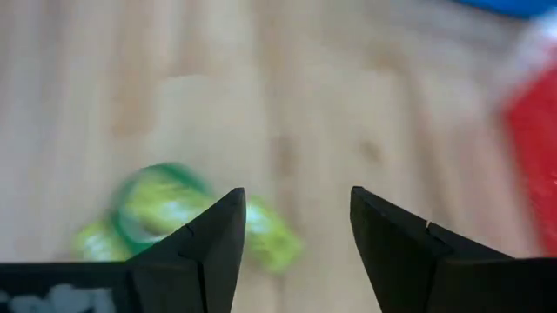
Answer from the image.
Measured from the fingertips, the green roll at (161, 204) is 107 mm away.
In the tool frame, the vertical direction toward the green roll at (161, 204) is down.
